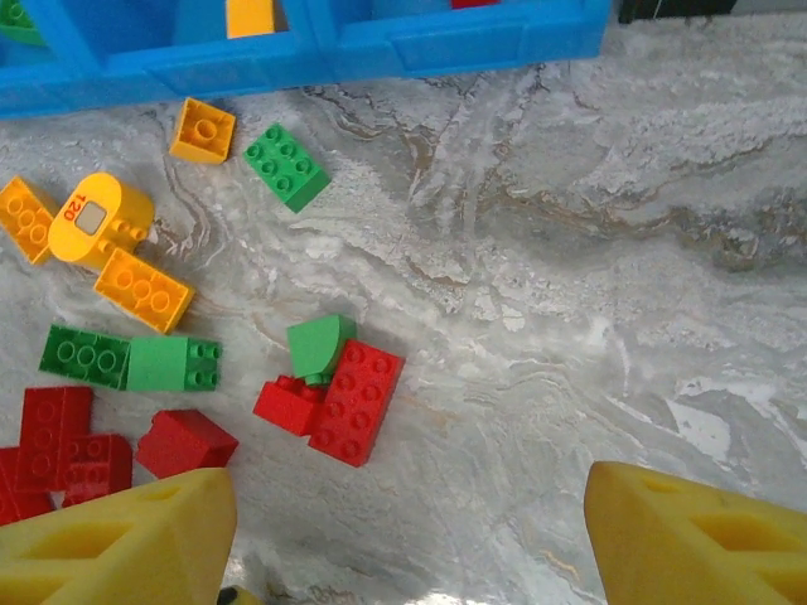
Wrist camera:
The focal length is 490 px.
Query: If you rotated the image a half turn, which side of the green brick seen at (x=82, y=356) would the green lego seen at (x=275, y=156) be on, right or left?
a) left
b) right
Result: a)
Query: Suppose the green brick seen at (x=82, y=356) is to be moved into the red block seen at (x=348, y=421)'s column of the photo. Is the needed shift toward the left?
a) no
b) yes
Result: a)
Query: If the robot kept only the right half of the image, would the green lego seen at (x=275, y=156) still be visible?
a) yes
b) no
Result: b)
